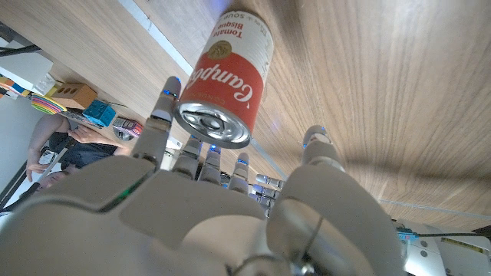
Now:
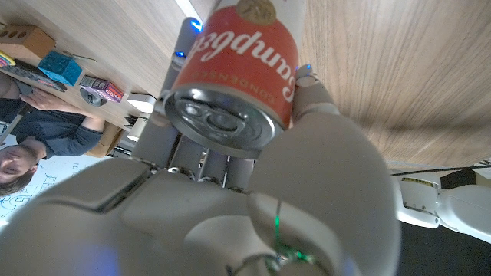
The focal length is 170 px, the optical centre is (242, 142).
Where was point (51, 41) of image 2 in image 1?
[94, 93]
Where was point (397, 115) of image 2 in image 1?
[409, 162]
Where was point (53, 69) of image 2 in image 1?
[93, 114]
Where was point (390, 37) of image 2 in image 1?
[381, 98]
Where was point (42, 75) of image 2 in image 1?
[85, 117]
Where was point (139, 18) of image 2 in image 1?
[158, 82]
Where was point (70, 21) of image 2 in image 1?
[107, 84]
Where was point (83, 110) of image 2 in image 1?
[115, 142]
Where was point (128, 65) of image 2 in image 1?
[150, 113]
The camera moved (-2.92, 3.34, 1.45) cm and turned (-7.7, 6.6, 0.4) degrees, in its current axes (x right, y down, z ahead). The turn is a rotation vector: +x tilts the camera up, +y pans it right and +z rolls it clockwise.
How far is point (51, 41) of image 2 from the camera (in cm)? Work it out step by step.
Same point in image 1: (94, 93)
Lens distortion: small, but non-square pixels can throw off triangulation
Estimated depth ≈ 39.6 cm
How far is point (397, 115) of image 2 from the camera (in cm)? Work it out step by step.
Same point in image 1: (409, 162)
Lens distortion: small
Without the rotation = (409, 162) rotated by (7.7, -6.6, -0.4) degrees = (374, 137)
Shift in x = 374 − 397 = -23 px
Pixels from centre = 374 − 242 = 132 px
Depth = (focal length × move right − pixels from centre × move ahead) / shift = (170 × (-2.92) − 132 × 1.45) / (-23) = (-496.4 − 191.4) / (-23) = -687.8 / (-23) = 29.9 cm
